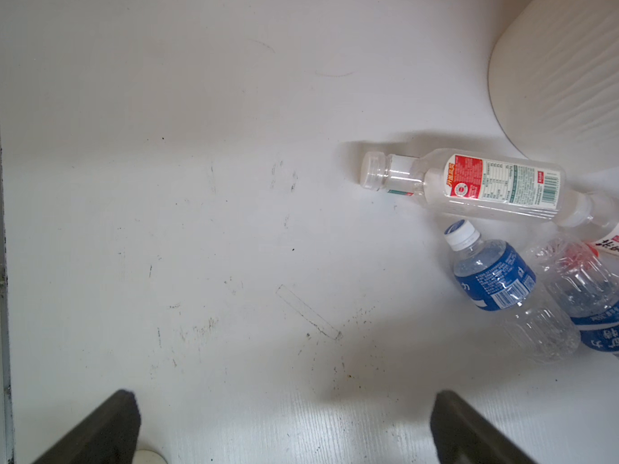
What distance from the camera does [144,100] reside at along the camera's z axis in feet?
1.116

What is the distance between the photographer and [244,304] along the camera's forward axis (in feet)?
1.088

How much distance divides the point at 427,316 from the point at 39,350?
1.391ft

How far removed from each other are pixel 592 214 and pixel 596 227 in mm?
15

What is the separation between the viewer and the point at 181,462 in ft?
0.983

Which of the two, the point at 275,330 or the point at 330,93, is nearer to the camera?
the point at 275,330

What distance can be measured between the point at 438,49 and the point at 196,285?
16.44 inches

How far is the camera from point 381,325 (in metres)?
0.356

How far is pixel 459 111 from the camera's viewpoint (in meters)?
0.410

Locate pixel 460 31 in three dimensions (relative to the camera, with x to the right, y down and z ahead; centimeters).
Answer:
(20.1, -25.2, 42.7)

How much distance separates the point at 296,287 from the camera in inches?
13.56

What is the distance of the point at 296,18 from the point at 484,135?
0.922 ft

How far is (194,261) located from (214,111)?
0.552 ft

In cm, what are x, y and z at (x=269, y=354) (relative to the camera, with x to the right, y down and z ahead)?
(-4.5, 12.8, 33.0)

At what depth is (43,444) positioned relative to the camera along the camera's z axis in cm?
27.7

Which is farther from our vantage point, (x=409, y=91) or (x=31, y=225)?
(x=409, y=91)

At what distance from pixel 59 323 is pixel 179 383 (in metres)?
0.138

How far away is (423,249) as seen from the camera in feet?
1.238

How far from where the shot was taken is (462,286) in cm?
35.4

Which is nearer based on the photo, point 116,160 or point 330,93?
point 116,160

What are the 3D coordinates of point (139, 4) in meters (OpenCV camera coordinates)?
(-0.207, -0.258, 0.354)
